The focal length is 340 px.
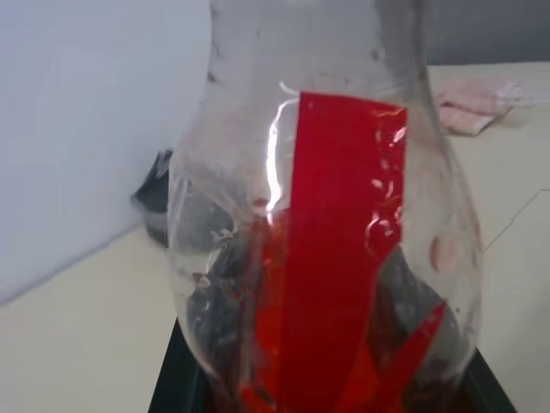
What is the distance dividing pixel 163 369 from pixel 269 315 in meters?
0.021

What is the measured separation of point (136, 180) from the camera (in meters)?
0.483

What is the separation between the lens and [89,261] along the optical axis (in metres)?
0.463

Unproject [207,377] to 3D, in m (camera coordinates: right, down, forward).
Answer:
(-0.012, 0.031, 0.060)

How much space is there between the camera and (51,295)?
0.423 metres

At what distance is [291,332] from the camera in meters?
0.057

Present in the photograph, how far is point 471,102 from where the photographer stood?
1.791 feet

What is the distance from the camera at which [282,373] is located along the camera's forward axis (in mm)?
54

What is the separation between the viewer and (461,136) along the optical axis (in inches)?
19.70

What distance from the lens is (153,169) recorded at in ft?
1.610

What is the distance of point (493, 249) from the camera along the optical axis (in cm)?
29.5

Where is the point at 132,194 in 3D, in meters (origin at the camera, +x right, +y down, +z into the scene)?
(-0.204, -0.019, 0.484)

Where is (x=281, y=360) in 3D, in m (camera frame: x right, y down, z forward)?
(0.001, 0.025, 0.055)
